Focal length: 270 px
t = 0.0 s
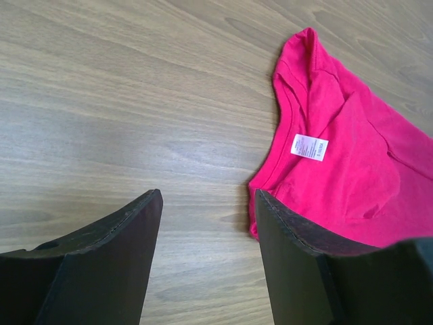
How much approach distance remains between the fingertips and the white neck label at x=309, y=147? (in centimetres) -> ~13.4 cm.
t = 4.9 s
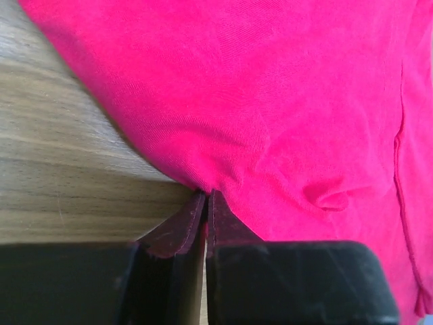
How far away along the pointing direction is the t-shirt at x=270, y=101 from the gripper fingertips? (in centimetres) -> ~3.7 cm.
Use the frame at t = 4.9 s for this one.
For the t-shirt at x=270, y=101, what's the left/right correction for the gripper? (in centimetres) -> 3.5 cm to the right.
